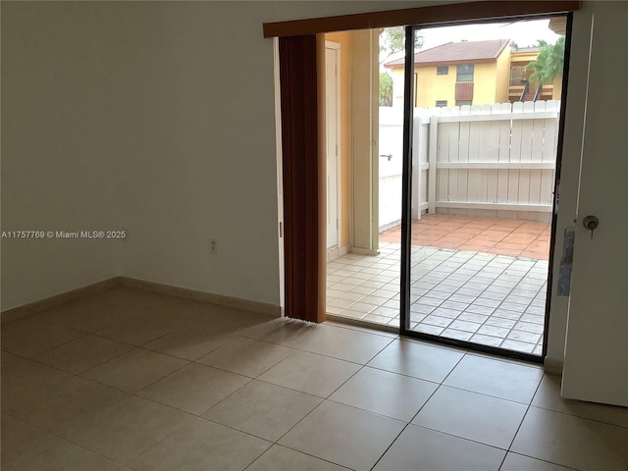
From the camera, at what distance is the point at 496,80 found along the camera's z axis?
4.24 meters

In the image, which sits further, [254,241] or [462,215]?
[462,215]

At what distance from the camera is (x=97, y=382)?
2750 mm

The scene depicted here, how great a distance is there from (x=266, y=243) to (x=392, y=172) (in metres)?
2.91

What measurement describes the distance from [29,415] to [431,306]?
2621 mm

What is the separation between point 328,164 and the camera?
16.1ft

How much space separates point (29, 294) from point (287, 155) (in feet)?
6.88

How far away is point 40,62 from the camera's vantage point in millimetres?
3650

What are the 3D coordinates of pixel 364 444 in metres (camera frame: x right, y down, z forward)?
(0.21, 0.87, 2.19)

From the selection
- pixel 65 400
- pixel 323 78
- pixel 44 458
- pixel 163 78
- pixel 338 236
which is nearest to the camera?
pixel 44 458

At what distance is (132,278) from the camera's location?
429 centimetres

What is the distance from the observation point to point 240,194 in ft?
11.9

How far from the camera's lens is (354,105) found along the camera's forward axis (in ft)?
16.9

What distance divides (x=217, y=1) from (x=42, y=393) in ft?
8.48

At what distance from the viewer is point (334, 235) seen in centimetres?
518

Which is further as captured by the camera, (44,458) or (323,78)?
(323,78)

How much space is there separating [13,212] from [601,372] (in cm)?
369

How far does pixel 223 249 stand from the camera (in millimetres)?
3795

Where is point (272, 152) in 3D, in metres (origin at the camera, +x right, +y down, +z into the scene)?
(-0.27, -0.54, 3.43)

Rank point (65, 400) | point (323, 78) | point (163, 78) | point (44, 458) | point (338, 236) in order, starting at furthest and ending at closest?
point (338, 236) → point (163, 78) → point (323, 78) → point (65, 400) → point (44, 458)

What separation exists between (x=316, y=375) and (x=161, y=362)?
2.94 ft

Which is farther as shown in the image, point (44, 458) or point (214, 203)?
point (214, 203)

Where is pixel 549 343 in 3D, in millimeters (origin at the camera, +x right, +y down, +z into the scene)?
(1257, 577, 2791)
